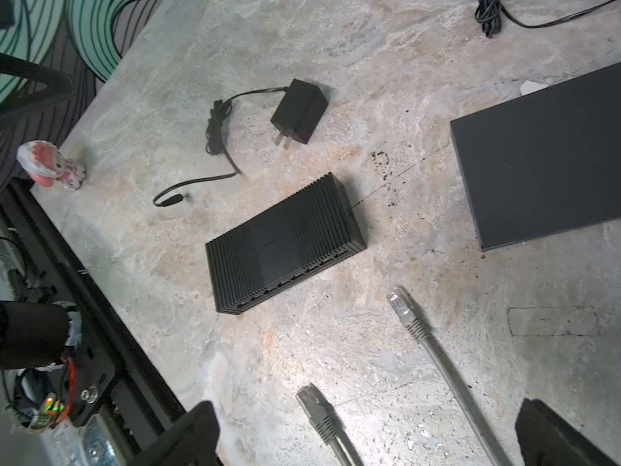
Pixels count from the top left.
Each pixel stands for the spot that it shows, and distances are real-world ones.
measured distance the point at column 383, row 383 to the point at column 253, row 391: 11.9 cm.
the point at column 599, row 378 range from camera: 16.2 cm.
the point at column 52, row 10 distance from viewpoint: 51.7 cm.
camera range to the point at column 383, row 383: 22.7 cm.
